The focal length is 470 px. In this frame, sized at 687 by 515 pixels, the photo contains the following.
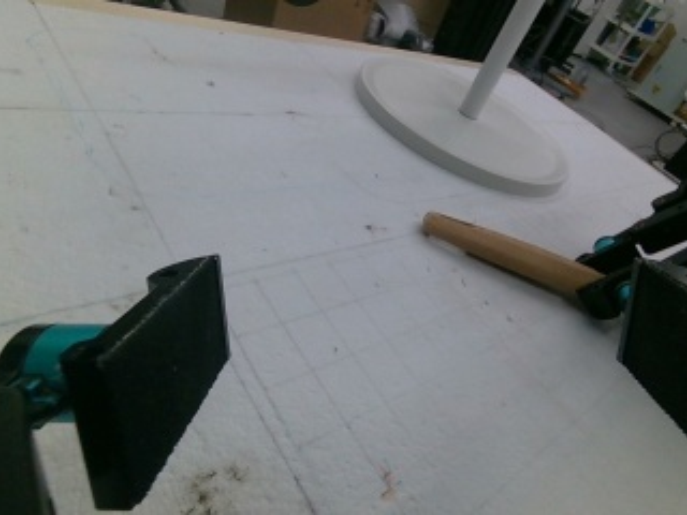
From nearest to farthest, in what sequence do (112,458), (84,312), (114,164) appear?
(112,458) → (84,312) → (114,164)

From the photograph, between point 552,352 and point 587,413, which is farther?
point 552,352

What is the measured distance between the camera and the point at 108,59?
0.973 feet

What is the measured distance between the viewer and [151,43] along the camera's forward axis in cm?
33.2

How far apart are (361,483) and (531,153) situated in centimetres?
34.3

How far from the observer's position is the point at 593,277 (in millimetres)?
263

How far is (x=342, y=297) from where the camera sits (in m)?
0.21

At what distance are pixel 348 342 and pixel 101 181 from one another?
0.13 meters

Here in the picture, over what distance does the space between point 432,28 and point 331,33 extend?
4.163 ft

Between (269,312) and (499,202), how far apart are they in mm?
215

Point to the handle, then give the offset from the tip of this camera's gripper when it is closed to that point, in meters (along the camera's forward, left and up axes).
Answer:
(512, 252), offset (0.155, -0.081, 0.011)

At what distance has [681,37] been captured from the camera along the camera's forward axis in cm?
351.9

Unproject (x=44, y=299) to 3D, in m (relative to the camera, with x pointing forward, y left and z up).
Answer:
(0.165, 0.101, -0.014)

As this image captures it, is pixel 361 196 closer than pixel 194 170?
No

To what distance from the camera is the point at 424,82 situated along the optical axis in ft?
1.46

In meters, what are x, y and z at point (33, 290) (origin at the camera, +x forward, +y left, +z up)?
(0.166, 0.105, -0.011)

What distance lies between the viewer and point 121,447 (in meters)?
0.07

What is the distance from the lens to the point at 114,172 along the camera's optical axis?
0.733 ft
